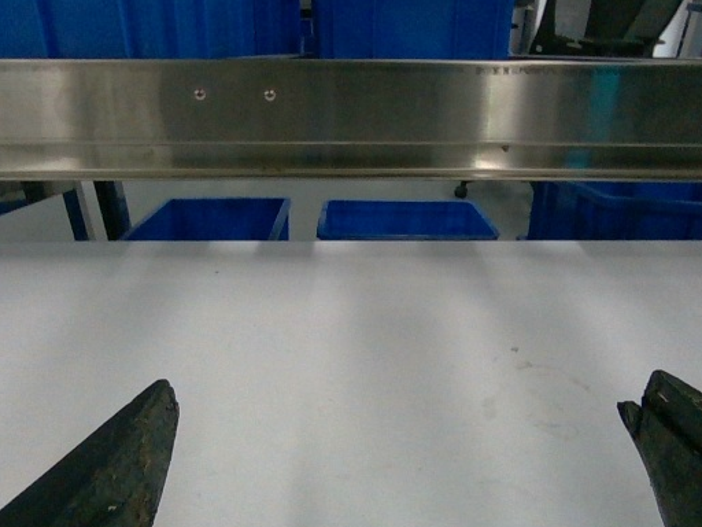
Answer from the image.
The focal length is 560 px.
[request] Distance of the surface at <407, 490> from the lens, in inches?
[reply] About 12.1 in.
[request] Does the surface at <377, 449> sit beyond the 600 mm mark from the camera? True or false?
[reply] False.
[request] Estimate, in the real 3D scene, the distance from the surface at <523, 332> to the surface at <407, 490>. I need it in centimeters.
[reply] About 18.3 cm.
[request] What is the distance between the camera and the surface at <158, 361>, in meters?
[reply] About 0.409 m.
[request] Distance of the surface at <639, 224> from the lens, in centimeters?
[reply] About 83.5 cm.
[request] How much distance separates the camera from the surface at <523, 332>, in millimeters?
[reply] About 438 mm.
